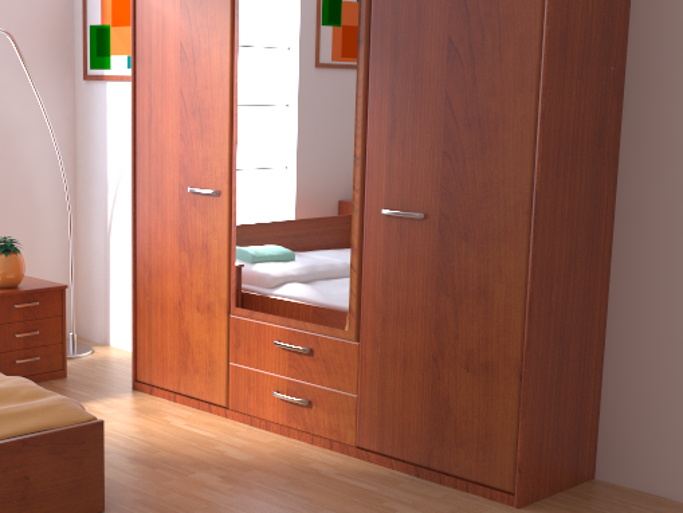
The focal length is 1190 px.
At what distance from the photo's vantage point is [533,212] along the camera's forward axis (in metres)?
3.70

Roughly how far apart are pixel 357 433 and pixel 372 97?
46.9 inches

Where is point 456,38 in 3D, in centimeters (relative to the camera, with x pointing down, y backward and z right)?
(-69, -385, 36)

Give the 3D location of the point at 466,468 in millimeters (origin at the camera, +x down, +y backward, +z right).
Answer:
(704, -3956, 414)

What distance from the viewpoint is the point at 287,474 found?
408 centimetres

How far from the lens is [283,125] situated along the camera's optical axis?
14.4 feet

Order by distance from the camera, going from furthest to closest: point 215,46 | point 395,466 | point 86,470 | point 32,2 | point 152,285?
1. point 32,2
2. point 152,285
3. point 215,46
4. point 395,466
5. point 86,470

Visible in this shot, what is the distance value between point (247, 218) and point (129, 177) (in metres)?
1.42

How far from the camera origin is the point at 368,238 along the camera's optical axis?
4167 millimetres

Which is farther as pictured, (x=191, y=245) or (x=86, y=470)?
(x=191, y=245)

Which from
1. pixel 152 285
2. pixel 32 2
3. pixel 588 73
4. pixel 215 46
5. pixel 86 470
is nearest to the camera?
pixel 86 470

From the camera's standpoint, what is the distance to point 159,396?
5038 millimetres

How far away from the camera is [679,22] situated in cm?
384

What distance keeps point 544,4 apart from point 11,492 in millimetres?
2131

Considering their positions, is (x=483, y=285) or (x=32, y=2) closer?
(x=483, y=285)

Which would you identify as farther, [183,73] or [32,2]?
[32,2]

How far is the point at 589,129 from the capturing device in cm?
386

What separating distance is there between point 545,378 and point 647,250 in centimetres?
55

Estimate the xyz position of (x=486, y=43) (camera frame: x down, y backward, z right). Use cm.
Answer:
(-66, -378, 45)

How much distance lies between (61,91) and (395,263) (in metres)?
2.60

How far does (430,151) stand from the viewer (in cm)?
395

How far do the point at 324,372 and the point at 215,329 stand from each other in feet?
1.96

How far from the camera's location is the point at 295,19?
170 inches
